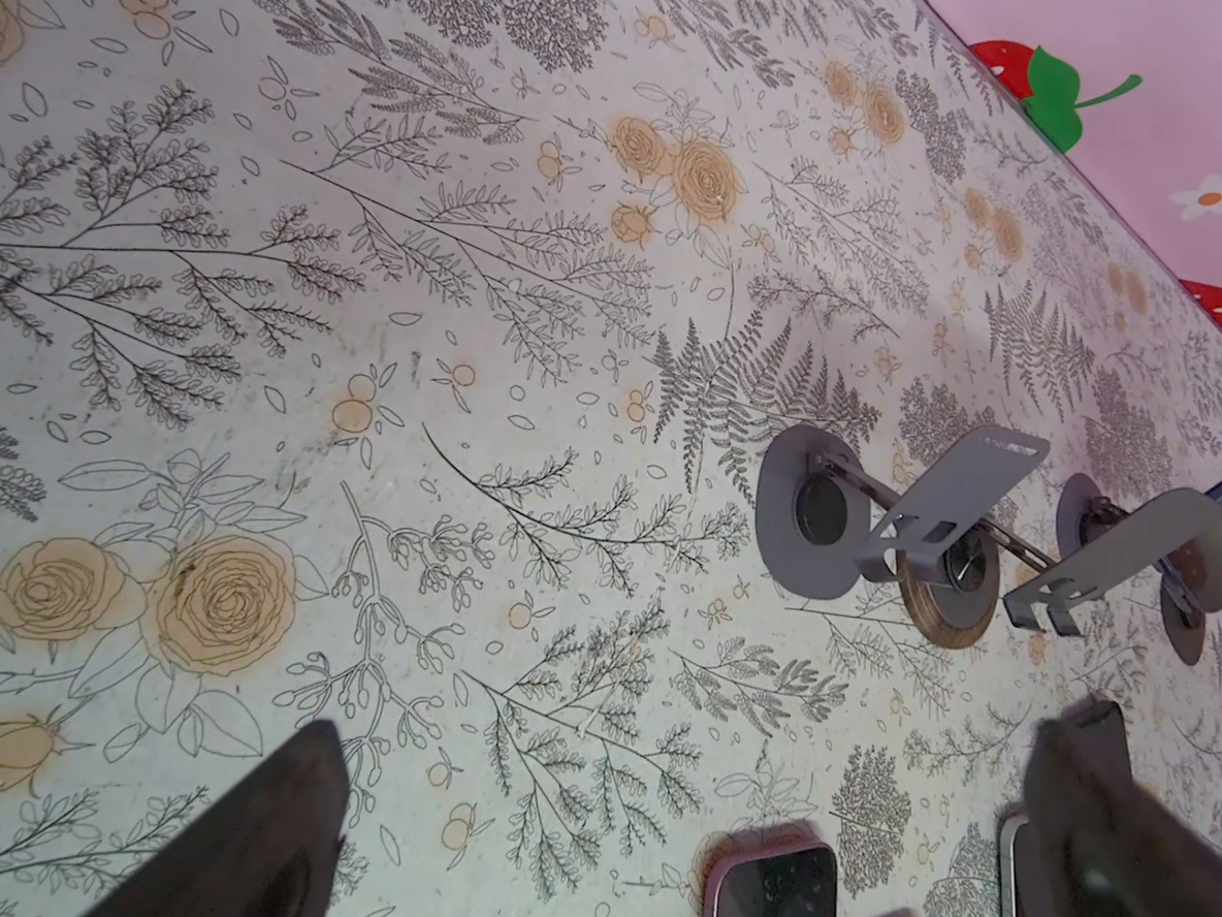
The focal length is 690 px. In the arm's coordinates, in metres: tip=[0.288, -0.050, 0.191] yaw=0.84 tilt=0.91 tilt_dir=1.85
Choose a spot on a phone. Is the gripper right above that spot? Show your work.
Phone: at (770, 891)
Spot straight below the gripper: (379, 645)
Gap right in the picture: about 0.169 m
Gap up in the picture: about -0.105 m
Picture right, in the arm's axes = (cos(yaw), sin(yaw)) = (cos(0.84), sin(0.84)) = (0.667, 0.745)
Picture up, in the arm's axes = (-sin(yaw), cos(yaw)) = (-0.745, 0.667)
Move = gap right * picture right + gap up * picture up = 0.169 * (0.667, 0.745) + (-0.105) * (-0.745, 0.667) = (0.191, 0.056) m
Goal = tip + move = (0.288, -0.050) + (0.191, 0.056) = (0.479, 0.006) m
Length of the move = sqrt(0.191^2 + 0.056^2) = 0.199 m
Lined up (within 0.02 m)? 0.199 >= 0.02, so no
